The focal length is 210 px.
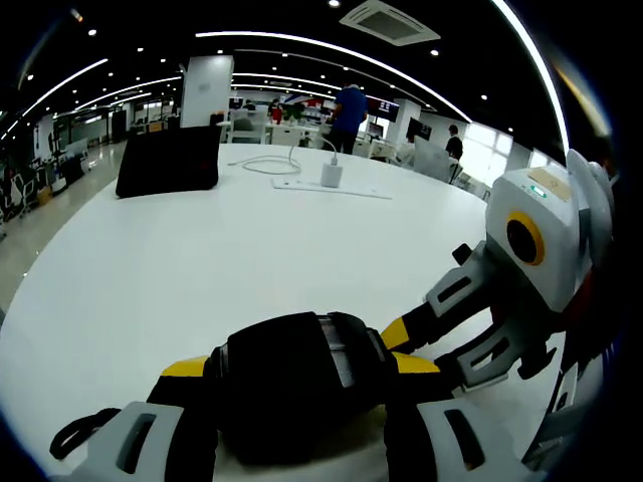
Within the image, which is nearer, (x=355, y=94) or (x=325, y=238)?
(x=325, y=238)

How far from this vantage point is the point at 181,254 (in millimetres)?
211

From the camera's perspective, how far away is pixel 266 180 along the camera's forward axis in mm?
449

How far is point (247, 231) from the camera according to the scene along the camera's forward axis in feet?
0.887

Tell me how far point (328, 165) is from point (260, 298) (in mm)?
358

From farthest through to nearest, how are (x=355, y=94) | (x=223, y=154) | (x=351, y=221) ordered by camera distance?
(x=355, y=94)
(x=223, y=154)
(x=351, y=221)

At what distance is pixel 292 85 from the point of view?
15.704 ft

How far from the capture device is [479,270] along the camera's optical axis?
11.4 centimetres

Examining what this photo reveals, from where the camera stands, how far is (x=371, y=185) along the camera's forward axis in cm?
57.6

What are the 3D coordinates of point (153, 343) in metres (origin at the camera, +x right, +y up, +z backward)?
(-0.123, -0.069, -0.123)

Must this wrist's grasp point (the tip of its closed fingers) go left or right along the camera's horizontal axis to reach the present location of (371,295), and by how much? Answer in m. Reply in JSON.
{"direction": "right", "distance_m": 0.059}

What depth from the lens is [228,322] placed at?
6.25 inches

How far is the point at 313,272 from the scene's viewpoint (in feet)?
0.749

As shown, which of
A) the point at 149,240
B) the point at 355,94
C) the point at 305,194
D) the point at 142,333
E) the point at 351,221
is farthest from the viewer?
the point at 355,94

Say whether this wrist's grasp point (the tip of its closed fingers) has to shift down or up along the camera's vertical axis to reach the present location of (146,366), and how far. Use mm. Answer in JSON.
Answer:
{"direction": "down", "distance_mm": 23}

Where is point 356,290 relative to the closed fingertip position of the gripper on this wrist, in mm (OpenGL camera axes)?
(43, 22, -101)

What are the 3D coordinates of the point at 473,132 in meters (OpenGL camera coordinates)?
(4.371, 3.313, -3.747)

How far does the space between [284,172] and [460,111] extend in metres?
6.228

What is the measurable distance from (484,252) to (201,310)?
0.229 metres

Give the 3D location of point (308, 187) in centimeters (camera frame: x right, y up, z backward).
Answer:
(-0.4, 14.6, -44.2)

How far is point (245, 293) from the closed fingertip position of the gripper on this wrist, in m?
0.099

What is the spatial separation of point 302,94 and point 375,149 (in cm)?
332.2

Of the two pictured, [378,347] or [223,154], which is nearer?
[378,347]

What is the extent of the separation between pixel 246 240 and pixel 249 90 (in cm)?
669.8

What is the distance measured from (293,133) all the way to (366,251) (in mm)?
3176

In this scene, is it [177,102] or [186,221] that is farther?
[177,102]

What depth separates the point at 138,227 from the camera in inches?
9.17
